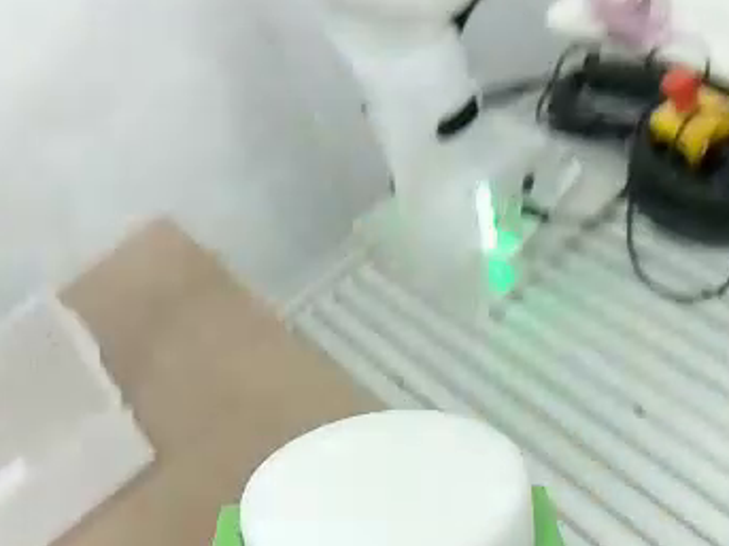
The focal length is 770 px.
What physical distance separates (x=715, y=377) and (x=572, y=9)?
23.25 inches

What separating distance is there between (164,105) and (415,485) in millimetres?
1373

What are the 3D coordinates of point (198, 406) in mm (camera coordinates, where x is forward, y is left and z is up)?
(606, 134, -107)

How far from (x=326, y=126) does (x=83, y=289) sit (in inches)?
36.07

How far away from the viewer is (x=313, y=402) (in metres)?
0.572

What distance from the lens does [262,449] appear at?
55.4 centimetres

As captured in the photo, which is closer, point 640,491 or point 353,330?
point 640,491

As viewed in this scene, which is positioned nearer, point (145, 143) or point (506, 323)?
point (506, 323)

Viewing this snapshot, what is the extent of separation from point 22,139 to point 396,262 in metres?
0.801

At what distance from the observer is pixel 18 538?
1.725 feet

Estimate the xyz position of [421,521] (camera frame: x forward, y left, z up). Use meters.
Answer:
(0.120, -0.009, -0.040)

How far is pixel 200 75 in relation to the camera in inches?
55.45

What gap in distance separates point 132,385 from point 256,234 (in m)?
0.998

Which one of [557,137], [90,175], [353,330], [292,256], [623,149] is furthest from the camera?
[292,256]

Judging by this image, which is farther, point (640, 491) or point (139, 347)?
point (139, 347)

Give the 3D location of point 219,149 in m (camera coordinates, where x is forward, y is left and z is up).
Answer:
(1.503, 0.286, 0.247)

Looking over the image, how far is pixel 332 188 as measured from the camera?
1.690m

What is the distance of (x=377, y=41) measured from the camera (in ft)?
2.198

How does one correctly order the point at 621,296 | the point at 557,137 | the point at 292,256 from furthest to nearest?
the point at 292,256 → the point at 557,137 → the point at 621,296

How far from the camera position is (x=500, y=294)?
0.770m

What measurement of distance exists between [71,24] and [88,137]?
214mm

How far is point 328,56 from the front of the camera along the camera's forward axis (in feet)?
5.043

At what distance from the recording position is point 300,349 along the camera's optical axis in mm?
616
